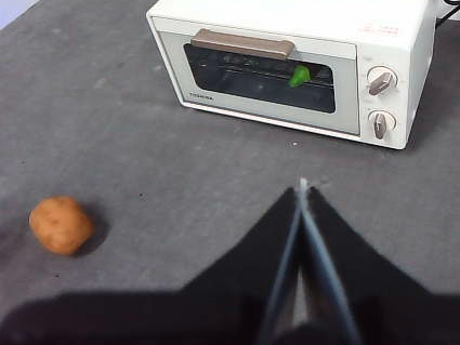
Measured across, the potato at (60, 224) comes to 7.7 cm.
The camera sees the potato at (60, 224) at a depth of 59.8 cm.
